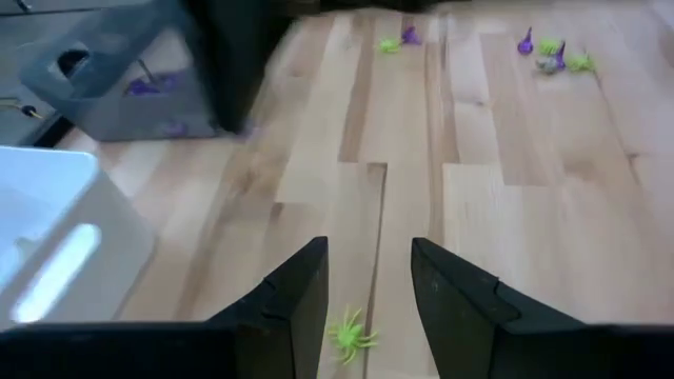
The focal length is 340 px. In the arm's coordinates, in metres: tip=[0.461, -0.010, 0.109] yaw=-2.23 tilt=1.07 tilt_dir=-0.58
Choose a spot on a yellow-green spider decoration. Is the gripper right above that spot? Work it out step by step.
Yellow-green spider decoration: at (350, 340)
Going straight down, the gripper lands at: (385, 354)
Gap right in the picture ≈ -0.020 m
Gap up in the picture ≈ 0.008 m
Picture right, in the arm's axes = (cos(yaw), sin(yaw)) = (cos(-2.23), sin(-2.23)) = (-0.612, -0.790)
Picture up, in the arm's axes = (-sin(yaw), cos(yaw)) = (0.790, -0.612)
Move = gap right * picture right + gap up * picture up = -0.020 * (-0.612, -0.790) + 0.008 * (0.790, -0.612) = (0.019, 0.011) m
New position = tip + move = (0.461, -0.010) + (0.019, 0.011) = (0.480, 0.001) m
Length of the move = sqrt(0.019^2 + 0.011^2) = 0.022 m
Lined up (within 0.02 m)? 0.022 >= 0.02, so no
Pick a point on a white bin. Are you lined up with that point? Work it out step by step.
White bin: at (76, 235)
Going straight down, the gripper lands at: (385, 354)
Gap right in the picture ≈ -0.172 m
Gap up in the picture ≈ 0.052 m
Picture right, in the arm's axes = (cos(yaw), sin(yaw)) = (cos(-2.23), sin(-2.23)) = (-0.612, -0.790)
Picture up, in the arm's axes = (-sin(yaw), cos(yaw)) = (0.790, -0.612)
Move = gap right * picture right + gap up * picture up = -0.172 * (-0.612, -0.790) + 0.052 * (0.790, -0.612) = (0.146, 0.104) m
New position = tip + move = (0.461, -0.010) + (0.146, 0.104) = (0.607, 0.094) m
Length of the move = sqrt(0.146^2 + 0.104^2) = 0.179 m
Lined up (within 0.02 m)? 0.179 >= 0.02, so no
